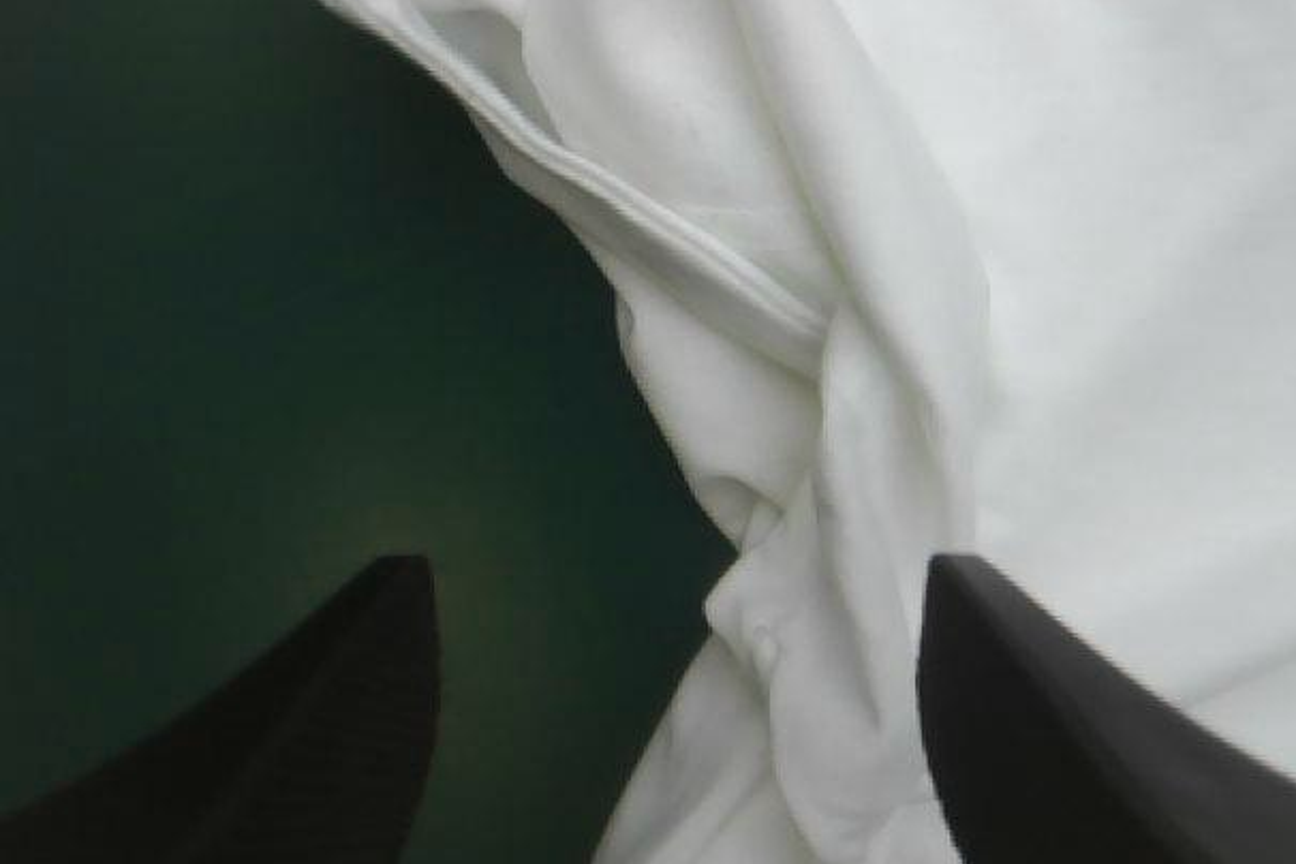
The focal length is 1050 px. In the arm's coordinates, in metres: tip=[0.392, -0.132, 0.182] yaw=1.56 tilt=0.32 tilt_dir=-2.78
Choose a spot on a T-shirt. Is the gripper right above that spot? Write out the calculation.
T-shirt: at (1070, 212)
Spot straight below the gripper: (735, 486)
Error right in the picture ~ 0.063 m
Error up in the picture ~ 0.050 m
Picture right, in the arm's axes = (cos(yaw), sin(yaw)) = (cos(1.56), sin(1.56)) = (0.011, 1.000)
Picture up, in the arm's axes = (-sin(yaw), cos(yaw)) = (-1.000, 0.011)
Move = error right * picture right + error up * picture up = 0.063 * (0.011, 1.000) + 0.050 * (-1.000, 0.011) = (-0.049, 0.064) m
New position = tip + move = (0.392, -0.132) + (-0.049, 0.064) = (0.343, -0.068) m
Length of the move = sqrt((-0.049)**2 + 0.064**2) = 0.081 m
Lined up (within 0.02 m)? 0.081 >= 0.02, so no
